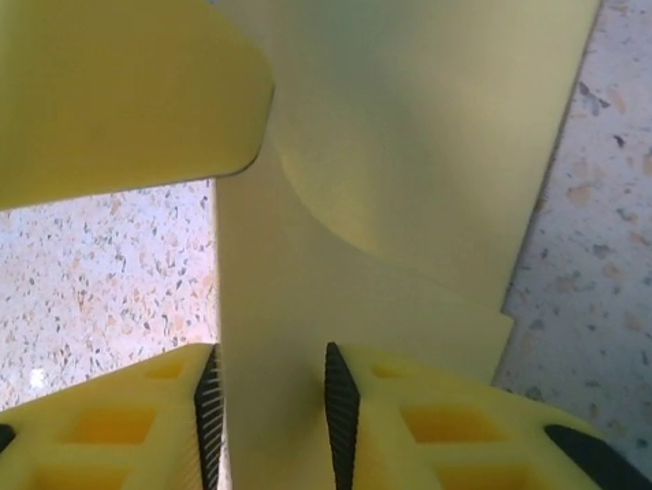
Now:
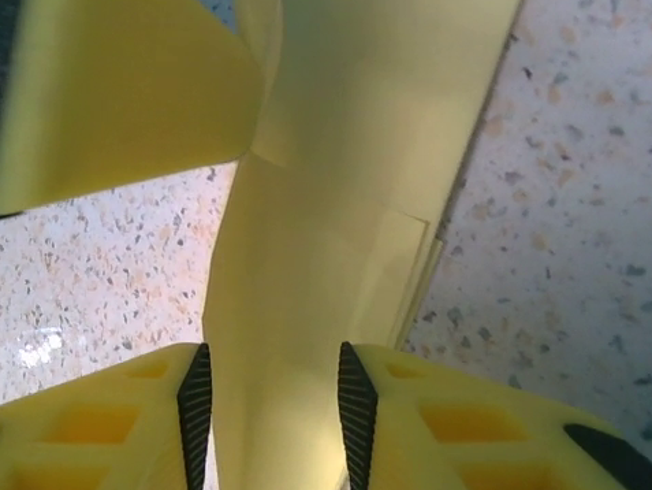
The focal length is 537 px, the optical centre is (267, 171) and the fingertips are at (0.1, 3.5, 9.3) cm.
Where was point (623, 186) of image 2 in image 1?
out of view
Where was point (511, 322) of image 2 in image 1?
[601, 409]
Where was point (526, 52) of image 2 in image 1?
[617, 119]
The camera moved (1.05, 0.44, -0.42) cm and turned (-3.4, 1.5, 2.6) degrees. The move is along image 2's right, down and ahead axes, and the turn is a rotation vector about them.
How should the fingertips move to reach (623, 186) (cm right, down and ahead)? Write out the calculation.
Match in image 1: out of view, so can't triangulate
Estimated depth ≈ 8.5 cm
Right of the camera = (x - centre x) * depth / focal length = (623 - 267) * 8.5 / 537 = 5.6 cm
Down from the camera = (y - centre y) * depth / focal length = (186 - 171) * 8.5 / 537 = 0.2 cm
From the fingertips = (right, down, depth) - fingertips = (5.6, 0.2, 8.5) - (0.1, 3.5, 9.3) = (5.5, -3.3, -0.8) cm
Would closing now pinch that exact spot? no
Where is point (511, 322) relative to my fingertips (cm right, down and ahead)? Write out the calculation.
Match in image 1: (601, 409)
Lens distortion: small
With the camera's turn undone = (601, 409) rotated by (3.4, -1.5, -2.6) degrees = (584, 354)
Disparity in x = 584 - 511 = 73 px
Pixels from centre = 584 - 267 = 317 px
Depth = (focal length * move right - pixels from centre * move ahead) / disparity = (537 * 1.05 - 317 * (-0.42)) / 73 = (563.85 - (-133.14)) / 73 = 696.99 / 73 = 9.5 cm
Right of the camera = (x - centre x) * depth / focal length = (511 - 267) * 9.5 / 537 = 4.3 cm
Down from the camera = (y - centre y) * depth / focal length = (322 - 171) * 9.5 / 537 = 2.7 cm
From the fingertips = (right, down, depth) - fingertips = (4.3, 2.7, 9.5) - (0.1, 3.5, 9.3) = (4.2, -0.8, 0.2) cm
Would closing now pinch that exact spot? maybe
